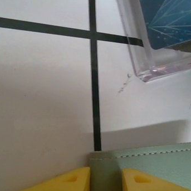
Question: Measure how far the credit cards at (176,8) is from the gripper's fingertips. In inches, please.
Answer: Around 3.2 inches.

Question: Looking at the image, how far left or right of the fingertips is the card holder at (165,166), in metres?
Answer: Right: 0.027 metres.

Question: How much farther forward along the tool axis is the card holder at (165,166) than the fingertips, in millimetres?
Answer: Around 7 millimetres.

